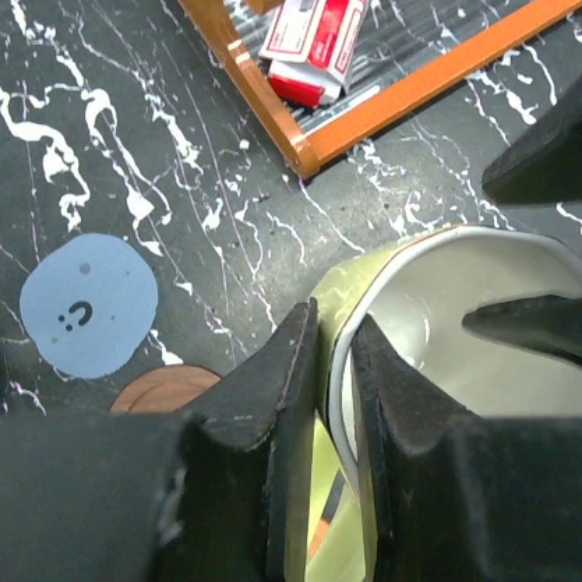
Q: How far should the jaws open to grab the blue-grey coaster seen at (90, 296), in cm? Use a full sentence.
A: Width-wise, the blue-grey coaster seen at (90, 296) comes in at 8.3 centimetres.
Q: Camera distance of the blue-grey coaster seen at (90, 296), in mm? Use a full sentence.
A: Seen from the camera, the blue-grey coaster seen at (90, 296) lies at a depth of 344 millimetres.
